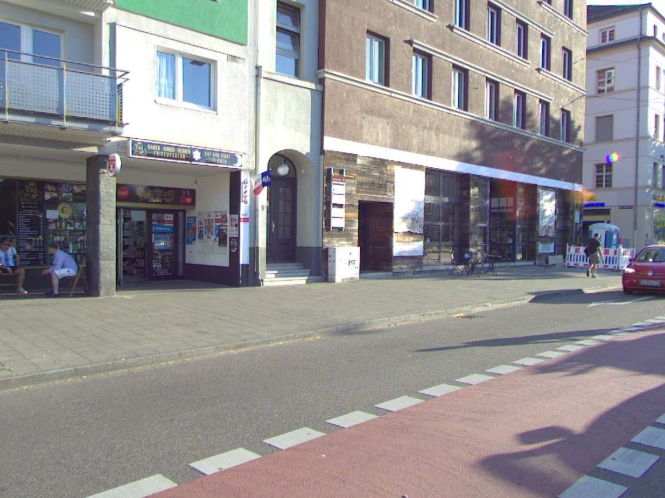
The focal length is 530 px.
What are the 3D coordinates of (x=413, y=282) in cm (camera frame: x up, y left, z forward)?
(-96, -241, 1666)

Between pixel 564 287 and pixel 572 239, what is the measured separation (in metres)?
15.4

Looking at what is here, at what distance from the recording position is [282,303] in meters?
11.3

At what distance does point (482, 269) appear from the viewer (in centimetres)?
2210

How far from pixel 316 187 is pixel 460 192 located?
8.79m

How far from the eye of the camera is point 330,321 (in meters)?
9.40

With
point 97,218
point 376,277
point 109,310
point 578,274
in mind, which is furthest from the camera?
point 578,274

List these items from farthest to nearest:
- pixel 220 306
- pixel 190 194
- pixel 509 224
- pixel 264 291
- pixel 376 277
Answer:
pixel 509 224 > pixel 376 277 > pixel 190 194 > pixel 264 291 > pixel 220 306

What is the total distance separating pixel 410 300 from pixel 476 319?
77.8 inches

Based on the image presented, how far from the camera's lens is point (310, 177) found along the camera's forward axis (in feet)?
53.9

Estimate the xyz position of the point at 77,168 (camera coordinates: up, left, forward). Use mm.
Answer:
(2053, 6720, 13371)

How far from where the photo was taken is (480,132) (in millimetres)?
23077

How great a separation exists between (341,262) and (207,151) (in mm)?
5571

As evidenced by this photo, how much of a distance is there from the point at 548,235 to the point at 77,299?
77.4 feet

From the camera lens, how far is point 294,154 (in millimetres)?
16437

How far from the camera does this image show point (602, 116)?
42454 millimetres

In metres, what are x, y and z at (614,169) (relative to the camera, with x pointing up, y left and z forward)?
(5.65, -20.41, 41.97)

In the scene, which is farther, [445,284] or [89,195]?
[445,284]

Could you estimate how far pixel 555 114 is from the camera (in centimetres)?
2826

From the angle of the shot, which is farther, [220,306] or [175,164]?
[175,164]

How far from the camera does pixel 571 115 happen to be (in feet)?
98.7

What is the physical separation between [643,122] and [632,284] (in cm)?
2825
